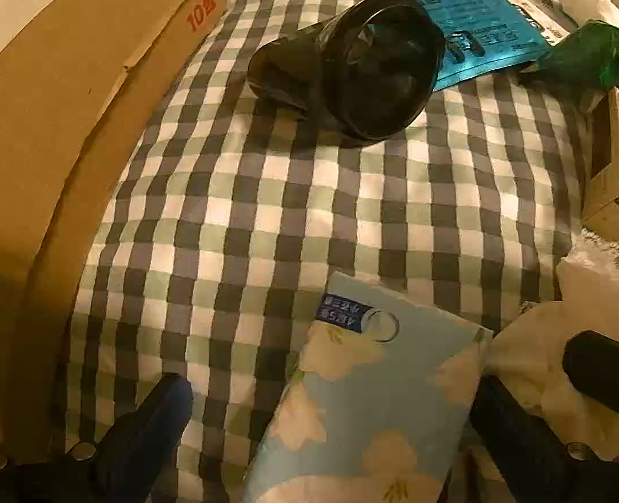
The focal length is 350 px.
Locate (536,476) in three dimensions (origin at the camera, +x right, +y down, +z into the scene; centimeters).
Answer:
(5.3, 5.2, 5.6)

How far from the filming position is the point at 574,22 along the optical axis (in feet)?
0.501

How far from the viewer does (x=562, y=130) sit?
0.453ft

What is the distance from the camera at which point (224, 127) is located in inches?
5.81

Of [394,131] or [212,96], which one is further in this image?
[212,96]

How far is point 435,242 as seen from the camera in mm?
122

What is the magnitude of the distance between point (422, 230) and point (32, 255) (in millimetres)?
140

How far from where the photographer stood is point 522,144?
0.136m

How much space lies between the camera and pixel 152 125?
6.05 inches

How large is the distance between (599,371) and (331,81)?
12.2 centimetres

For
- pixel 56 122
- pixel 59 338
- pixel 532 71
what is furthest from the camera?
pixel 532 71

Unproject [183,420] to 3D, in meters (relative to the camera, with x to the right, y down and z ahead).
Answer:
(-0.040, 0.052, 0.095)

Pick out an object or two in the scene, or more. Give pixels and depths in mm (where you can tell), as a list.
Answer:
- checked tablecloth [344,208]: 130 mm
- light blue tissue pack [367,425]
- green packet [596,54]
- cardboard box [30,116]
- black cup [356,65]
- blue packet [476,31]: 144 mm

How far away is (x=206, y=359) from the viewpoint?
112 mm

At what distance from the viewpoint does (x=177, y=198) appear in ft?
0.449

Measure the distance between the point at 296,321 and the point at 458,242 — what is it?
65 millimetres

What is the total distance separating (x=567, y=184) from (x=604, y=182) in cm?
2.0
